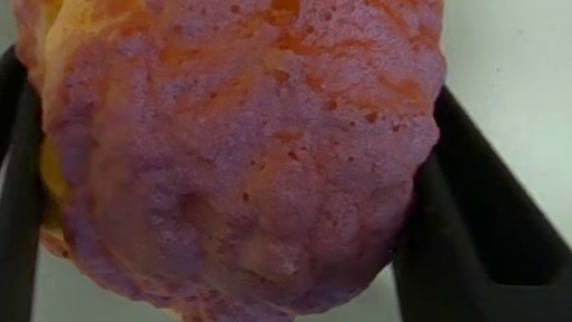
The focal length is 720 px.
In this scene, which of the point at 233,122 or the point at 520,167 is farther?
the point at 520,167

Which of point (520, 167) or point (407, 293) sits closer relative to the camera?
point (407, 293)

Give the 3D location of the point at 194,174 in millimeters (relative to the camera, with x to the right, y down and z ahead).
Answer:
(-12, 2, 93)

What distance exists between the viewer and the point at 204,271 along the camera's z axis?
3.98 inches

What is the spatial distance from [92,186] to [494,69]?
0.285 feet

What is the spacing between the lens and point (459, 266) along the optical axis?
0.092 metres

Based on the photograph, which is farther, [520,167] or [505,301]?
[520,167]

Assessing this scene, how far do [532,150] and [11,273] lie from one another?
110 mm

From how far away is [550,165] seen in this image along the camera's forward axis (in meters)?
0.158

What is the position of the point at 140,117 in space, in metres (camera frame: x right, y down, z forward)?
(-0.018, -0.005, 0.090)

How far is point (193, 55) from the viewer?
90mm

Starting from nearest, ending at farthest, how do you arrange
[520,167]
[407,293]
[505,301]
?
1. [505,301]
2. [407,293]
3. [520,167]

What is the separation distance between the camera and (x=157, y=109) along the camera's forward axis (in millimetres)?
90

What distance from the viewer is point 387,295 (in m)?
0.162

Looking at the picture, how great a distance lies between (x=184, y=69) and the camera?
0.295 feet

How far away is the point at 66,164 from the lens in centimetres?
9.6

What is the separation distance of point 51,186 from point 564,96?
104 mm

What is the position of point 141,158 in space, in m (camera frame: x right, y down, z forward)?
(-0.019, 0.000, 0.091)

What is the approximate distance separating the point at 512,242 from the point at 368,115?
2.5 centimetres

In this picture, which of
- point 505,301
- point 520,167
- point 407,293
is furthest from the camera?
point 520,167

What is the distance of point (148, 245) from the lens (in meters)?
0.098
